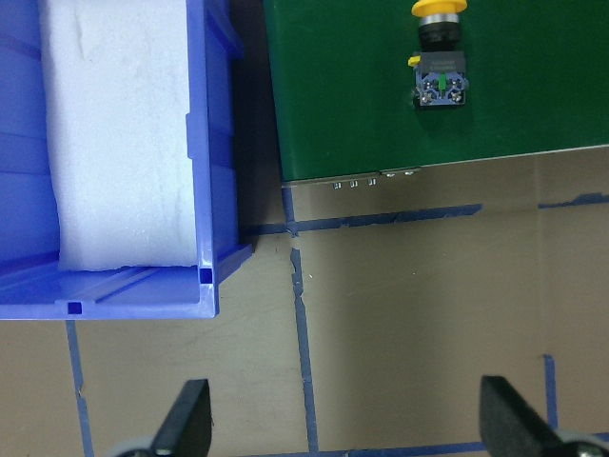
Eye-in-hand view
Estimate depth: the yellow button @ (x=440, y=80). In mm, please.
334 mm.

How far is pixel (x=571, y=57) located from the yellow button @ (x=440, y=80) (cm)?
10.8 cm.

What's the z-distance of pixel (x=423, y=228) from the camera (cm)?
42.9 cm.

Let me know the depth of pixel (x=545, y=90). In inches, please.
13.5 in.

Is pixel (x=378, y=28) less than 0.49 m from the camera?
Yes.

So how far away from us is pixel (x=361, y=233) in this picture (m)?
0.433 m.

